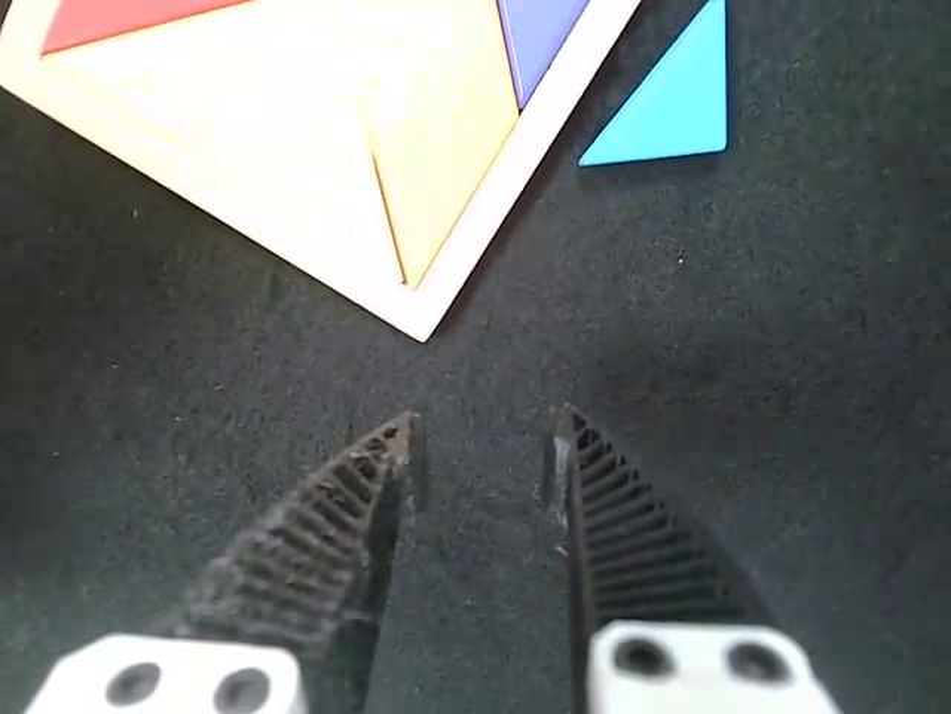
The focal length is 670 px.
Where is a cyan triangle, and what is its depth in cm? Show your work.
Position in the image: (672, 101)
Opposite edges: (645, 76), (727, 143)
Size in pixels = √((727 − 645)² + (143 − 76)²) = 106 px
Actual size ≈ 2.5 cm
Depth = focal length × actual size ÷ size in pixels = 670 × 2.5 ÷ 106 = 15.8 cm
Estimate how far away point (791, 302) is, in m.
0.178
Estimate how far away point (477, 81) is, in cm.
16.4
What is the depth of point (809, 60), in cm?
16.4
